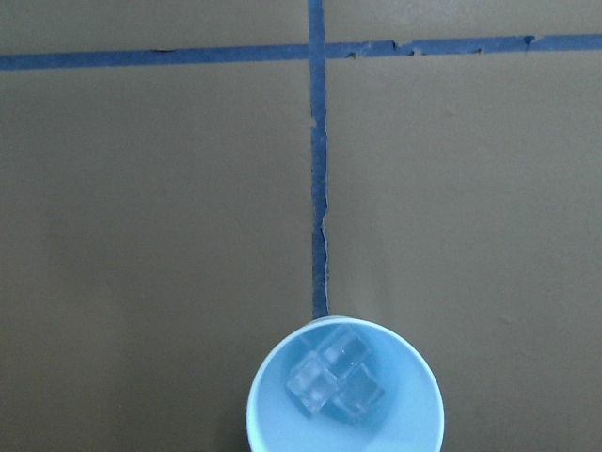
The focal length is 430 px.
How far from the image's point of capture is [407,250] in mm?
257

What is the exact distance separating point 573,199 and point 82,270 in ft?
0.970

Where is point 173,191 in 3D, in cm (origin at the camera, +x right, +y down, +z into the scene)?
(-7.8, -2.0, 26.4)

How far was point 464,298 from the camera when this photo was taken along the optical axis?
0.254 meters

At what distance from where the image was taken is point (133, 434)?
255 millimetres

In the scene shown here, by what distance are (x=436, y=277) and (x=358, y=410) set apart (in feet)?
0.288

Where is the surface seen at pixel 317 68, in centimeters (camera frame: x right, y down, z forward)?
(0.9, -9.6, 26.6)

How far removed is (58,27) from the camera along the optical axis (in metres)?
0.274

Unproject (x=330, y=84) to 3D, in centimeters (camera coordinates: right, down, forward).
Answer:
(1.7, -8.5, 26.5)

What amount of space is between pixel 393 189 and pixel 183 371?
0.164m

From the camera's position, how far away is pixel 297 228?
0.260 meters

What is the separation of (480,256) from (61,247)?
0.251 m

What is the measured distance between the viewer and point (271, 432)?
19.6 centimetres

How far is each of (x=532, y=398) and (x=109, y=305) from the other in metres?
0.253

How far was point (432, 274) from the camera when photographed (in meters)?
0.255

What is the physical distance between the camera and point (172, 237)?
0.262 metres

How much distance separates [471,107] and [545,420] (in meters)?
0.186

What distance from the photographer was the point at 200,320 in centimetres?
25.8
